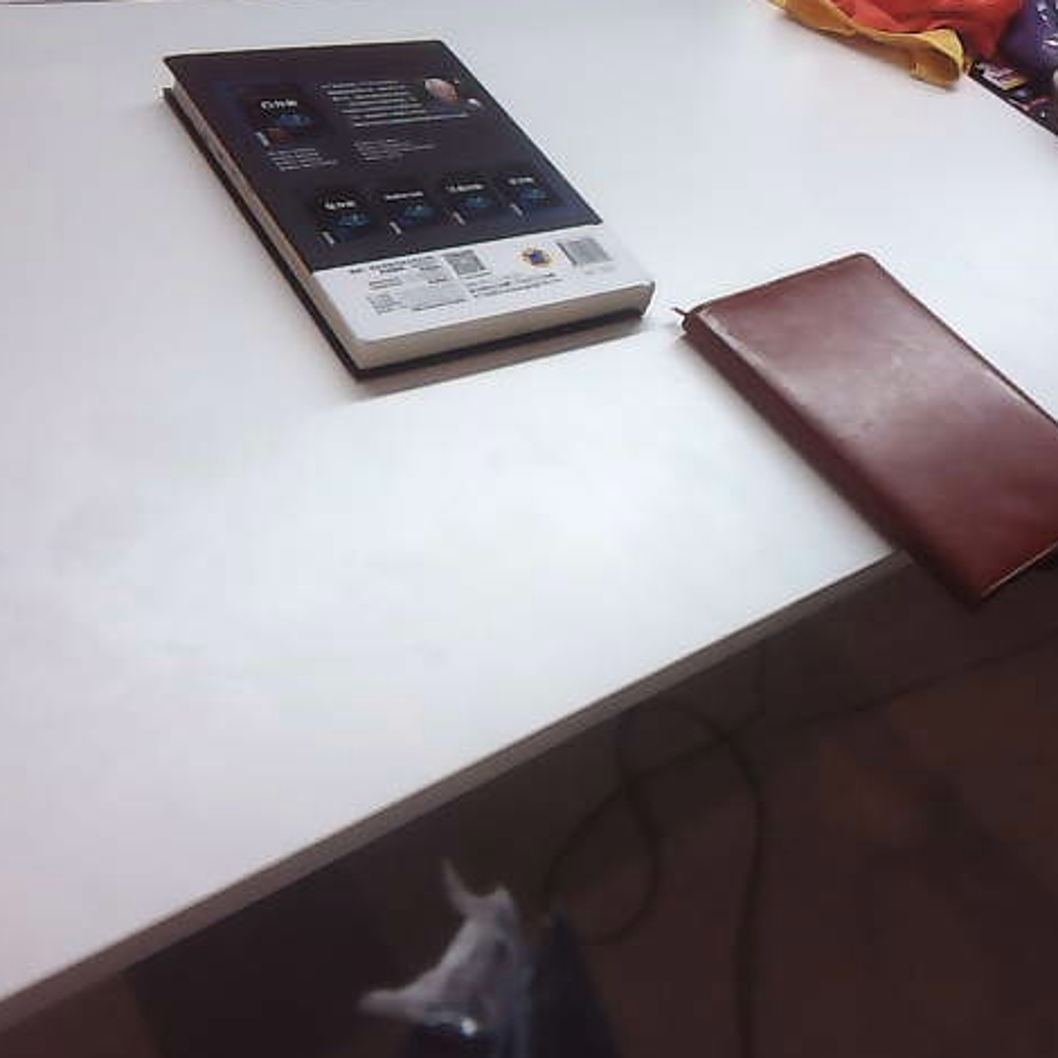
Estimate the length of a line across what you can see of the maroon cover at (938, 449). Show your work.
True size ≈ 21.5 cm
Opposite edges: (754, 288), (1052, 549)
Size in pixels = √((1052 − 754)² + (549 − 288)²) = 396 px
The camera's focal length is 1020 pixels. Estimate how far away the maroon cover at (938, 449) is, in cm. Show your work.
Distance = focal length × true size ÷ size in pixels = 1020 × 21.5 ÷ 396 = 55.4 cm
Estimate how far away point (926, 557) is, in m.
0.494
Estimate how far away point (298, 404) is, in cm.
46.5
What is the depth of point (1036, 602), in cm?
162.8
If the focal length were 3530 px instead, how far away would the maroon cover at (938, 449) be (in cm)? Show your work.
Distance = focal length × true size ÷ size in pixels = 3530 × 21.5 ÷ 396 = 191.7 cm
